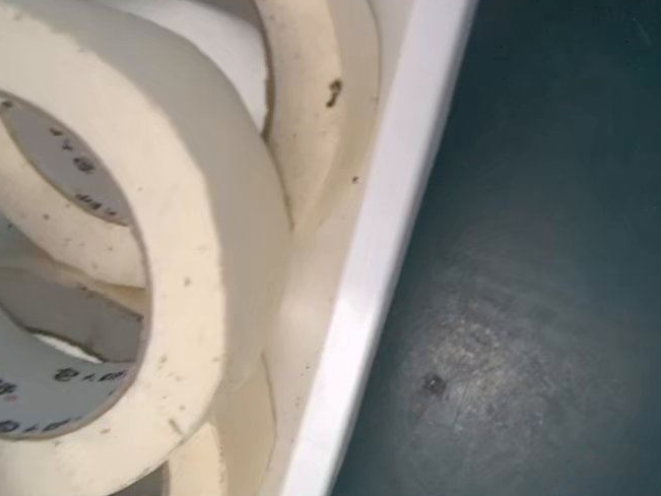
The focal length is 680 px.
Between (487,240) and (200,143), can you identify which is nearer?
(200,143)

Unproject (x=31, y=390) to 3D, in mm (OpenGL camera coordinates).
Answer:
(-75, -36, -207)

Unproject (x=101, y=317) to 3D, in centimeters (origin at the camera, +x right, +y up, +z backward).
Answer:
(-6.4, -1.9, -22.7)

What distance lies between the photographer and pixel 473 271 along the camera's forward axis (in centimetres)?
22.4

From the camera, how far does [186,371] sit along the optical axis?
0.175 m

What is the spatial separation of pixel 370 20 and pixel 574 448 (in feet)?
0.486

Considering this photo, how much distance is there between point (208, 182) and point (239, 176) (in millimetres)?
11

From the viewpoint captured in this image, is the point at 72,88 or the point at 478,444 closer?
the point at 72,88

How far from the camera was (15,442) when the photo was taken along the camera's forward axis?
0.195 metres

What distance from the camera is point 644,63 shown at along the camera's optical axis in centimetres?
19.3

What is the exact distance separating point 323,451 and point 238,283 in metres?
0.043

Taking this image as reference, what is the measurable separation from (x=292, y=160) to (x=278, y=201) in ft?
0.043

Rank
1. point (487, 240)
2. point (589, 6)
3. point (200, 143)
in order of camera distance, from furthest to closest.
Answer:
point (487, 240) → point (589, 6) → point (200, 143)

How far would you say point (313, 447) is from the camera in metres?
0.152

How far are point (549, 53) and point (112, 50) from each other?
119 mm

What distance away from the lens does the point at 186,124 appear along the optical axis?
164 millimetres

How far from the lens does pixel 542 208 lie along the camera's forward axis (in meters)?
0.212

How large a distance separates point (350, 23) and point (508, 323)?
10.2 cm

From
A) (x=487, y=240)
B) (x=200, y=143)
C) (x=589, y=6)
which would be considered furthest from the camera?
(x=487, y=240)

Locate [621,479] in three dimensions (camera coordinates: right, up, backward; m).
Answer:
(0.102, -0.076, -0.223)

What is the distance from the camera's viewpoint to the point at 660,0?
0.615 ft

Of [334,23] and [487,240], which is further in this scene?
[487,240]

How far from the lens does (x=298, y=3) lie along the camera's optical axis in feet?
0.602
